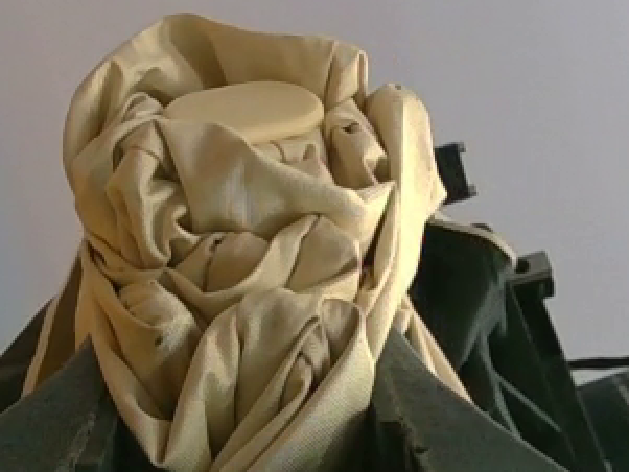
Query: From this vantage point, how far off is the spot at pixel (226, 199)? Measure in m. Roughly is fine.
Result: 0.11m.
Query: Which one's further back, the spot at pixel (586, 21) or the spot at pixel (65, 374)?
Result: The spot at pixel (586, 21).
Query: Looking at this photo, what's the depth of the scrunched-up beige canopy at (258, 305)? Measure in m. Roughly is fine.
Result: 0.10m.
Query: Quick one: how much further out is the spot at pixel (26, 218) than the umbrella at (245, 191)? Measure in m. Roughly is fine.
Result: 0.70m.
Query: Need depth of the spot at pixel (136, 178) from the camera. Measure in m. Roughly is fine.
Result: 0.11m.
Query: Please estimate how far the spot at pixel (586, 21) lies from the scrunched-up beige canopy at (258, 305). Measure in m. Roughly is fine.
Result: 0.77m.
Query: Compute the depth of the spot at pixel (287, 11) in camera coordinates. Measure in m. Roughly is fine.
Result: 0.82m.
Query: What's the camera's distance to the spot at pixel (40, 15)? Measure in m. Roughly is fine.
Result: 0.83m.
